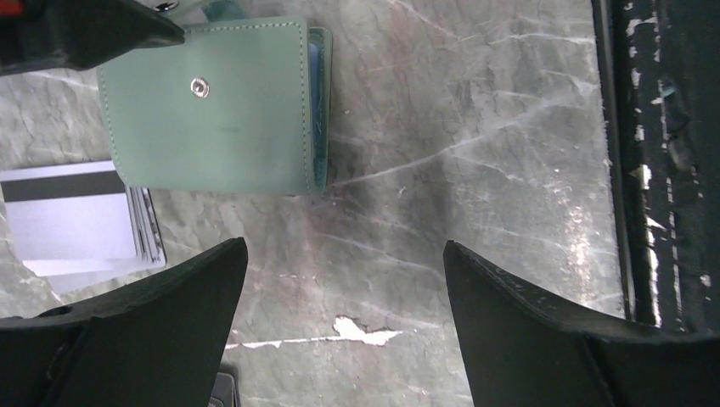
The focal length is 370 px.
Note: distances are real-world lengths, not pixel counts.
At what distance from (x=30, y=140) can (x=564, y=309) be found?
0.917 feet

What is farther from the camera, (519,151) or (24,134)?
(24,134)

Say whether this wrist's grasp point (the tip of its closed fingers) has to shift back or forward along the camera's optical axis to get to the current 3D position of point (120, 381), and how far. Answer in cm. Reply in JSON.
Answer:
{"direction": "back", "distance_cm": 7.7}

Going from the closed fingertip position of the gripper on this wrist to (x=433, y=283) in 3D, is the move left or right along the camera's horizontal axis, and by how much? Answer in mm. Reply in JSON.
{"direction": "right", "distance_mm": 42}

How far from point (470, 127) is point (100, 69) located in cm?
17.2

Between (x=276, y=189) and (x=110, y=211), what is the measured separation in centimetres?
10.5

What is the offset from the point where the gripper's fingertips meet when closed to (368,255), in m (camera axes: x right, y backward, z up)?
(0.011, -0.032, -0.007)

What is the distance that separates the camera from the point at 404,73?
6.50 inches

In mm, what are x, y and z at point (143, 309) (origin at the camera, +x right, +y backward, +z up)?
(-47, -80, -23)

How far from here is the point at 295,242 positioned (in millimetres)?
188

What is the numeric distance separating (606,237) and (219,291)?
160mm

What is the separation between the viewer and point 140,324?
0.258 ft

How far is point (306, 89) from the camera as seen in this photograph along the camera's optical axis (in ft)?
0.500

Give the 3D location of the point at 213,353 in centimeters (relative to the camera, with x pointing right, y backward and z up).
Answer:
(-4.7, -11.8, -4.8)

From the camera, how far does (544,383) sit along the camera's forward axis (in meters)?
0.070

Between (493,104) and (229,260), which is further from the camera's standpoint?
(493,104)

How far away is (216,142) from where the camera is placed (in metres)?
0.167

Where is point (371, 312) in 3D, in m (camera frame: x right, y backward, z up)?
(0.006, -0.186, -0.054)

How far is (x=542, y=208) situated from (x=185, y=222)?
180 mm

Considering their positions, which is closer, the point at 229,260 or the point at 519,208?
the point at 229,260

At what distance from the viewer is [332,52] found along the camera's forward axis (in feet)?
0.558

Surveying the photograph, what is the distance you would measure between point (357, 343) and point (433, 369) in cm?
4.0

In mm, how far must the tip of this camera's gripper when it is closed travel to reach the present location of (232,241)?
43

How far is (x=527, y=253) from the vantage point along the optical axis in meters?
0.166

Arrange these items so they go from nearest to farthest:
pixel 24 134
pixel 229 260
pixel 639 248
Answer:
pixel 229 260
pixel 639 248
pixel 24 134

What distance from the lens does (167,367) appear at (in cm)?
9.0

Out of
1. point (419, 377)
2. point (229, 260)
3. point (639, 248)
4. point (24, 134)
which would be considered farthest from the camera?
point (24, 134)
